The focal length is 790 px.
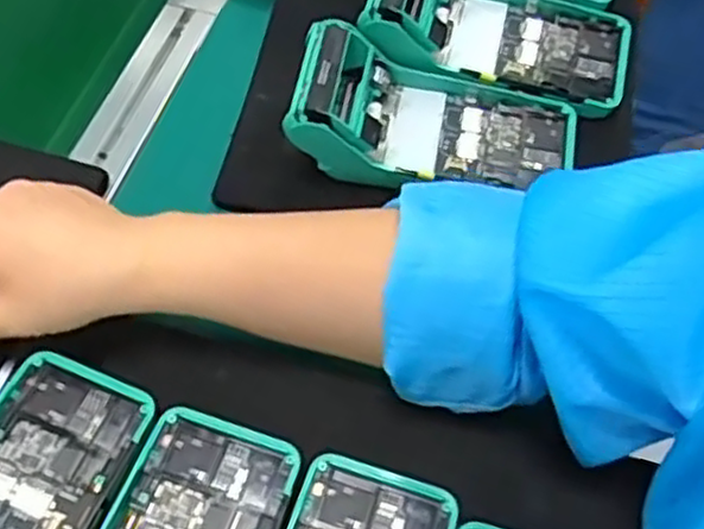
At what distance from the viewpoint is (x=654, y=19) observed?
0.811 m

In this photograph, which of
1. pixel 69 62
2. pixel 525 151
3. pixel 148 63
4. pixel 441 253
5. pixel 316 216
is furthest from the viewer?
pixel 69 62

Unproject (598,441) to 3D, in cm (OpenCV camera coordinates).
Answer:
(10.9, 7.7, 35.1)

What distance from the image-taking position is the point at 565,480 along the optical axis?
400 millimetres

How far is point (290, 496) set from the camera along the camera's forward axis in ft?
1.256

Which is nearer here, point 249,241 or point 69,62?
point 249,241

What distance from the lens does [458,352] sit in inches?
14.30

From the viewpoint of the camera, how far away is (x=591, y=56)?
502 millimetres

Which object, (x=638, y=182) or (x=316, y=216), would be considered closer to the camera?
(x=638, y=182)

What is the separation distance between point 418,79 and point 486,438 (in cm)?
22.2

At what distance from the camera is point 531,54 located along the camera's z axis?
502 mm

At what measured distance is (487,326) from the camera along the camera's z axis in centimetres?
36.1

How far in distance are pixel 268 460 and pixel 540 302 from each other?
15.7 centimetres

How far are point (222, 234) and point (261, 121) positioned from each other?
0.149 metres

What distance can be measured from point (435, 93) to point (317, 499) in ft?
0.843

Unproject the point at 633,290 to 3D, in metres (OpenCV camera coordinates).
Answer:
(0.101, 0.009, 0.283)

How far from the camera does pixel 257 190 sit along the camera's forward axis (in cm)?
49.3

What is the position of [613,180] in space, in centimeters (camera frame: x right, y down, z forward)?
(11.4, -3.7, 33.9)

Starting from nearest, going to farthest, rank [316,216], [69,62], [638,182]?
1. [638,182]
2. [316,216]
3. [69,62]

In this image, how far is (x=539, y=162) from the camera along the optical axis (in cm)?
47.3

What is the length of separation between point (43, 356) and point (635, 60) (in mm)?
685

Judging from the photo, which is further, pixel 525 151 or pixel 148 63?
pixel 148 63

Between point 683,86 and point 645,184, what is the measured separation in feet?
1.912
